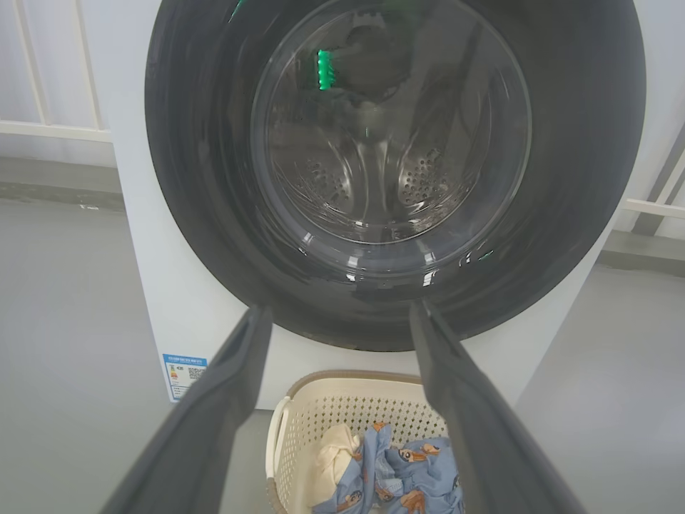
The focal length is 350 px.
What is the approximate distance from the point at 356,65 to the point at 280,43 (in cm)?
7.9

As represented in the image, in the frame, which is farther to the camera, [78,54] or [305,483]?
[78,54]

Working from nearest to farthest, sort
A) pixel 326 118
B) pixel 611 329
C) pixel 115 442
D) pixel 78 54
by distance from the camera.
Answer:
pixel 326 118 < pixel 115 442 < pixel 611 329 < pixel 78 54

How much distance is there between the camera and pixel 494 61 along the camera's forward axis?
0.344 m

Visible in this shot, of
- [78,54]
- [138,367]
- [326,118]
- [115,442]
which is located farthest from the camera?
[78,54]

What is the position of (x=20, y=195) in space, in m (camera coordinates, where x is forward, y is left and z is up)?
(1.253, 1.147, 0.218)

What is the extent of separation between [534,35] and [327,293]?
0.338 m

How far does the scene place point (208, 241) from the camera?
0.411 m

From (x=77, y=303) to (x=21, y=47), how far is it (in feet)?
3.100

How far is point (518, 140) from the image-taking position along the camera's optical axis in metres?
0.375

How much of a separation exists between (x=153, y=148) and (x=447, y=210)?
0.340 m

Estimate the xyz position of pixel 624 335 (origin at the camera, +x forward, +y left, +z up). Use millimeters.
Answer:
(942, -796, -220)

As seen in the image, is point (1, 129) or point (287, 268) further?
point (1, 129)

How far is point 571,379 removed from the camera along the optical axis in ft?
2.521

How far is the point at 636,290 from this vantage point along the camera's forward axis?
3.890ft

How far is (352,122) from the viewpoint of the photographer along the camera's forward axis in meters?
0.409

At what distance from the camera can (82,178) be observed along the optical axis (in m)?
1.324

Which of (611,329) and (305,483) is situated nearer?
(305,483)

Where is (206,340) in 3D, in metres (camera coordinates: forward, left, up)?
(0.516, 0.199, -0.124)

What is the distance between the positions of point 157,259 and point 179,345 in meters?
0.147

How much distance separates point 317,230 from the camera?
1.540ft

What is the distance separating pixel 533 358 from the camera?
20.86 inches

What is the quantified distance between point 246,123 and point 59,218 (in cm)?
117.2
